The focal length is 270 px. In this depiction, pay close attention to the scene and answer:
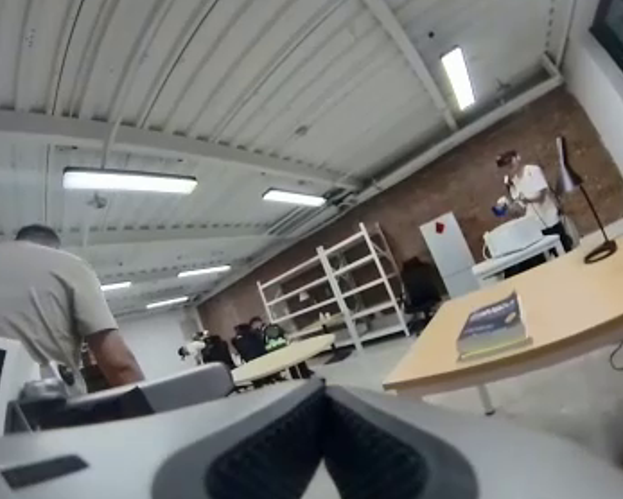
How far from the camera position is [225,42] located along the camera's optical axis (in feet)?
5.186

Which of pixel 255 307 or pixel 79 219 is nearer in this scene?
pixel 79 219

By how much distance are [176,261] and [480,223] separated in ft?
18.429

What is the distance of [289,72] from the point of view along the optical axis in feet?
6.785

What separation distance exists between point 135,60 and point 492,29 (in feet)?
10.869

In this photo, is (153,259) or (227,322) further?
(227,322)

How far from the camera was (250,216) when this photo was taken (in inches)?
188.04

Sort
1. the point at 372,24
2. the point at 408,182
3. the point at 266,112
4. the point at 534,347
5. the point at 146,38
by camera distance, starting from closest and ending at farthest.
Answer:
the point at 534,347
the point at 146,38
the point at 372,24
the point at 266,112
the point at 408,182

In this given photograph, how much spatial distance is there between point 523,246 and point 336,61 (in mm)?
2320

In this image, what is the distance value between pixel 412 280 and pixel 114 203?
14.178 feet

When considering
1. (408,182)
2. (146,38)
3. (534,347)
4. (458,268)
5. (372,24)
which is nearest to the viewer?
(534,347)

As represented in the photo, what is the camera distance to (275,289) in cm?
553.0

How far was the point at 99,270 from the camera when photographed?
13.911 ft

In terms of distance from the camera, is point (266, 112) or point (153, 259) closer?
point (266, 112)

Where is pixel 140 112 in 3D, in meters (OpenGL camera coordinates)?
(-1.390, 1.110, -1.859)

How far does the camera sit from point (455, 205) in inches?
159.08

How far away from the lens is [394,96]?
2.818 metres

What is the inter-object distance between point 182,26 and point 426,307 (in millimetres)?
4226

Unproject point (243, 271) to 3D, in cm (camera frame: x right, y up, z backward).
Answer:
(-145.1, -47.7, -565.1)

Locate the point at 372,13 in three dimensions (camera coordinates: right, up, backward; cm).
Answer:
(45.9, 183.5, -166.9)

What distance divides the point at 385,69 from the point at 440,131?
7.226 feet

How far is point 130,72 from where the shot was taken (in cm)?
148.4

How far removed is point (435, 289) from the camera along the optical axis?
394.3cm
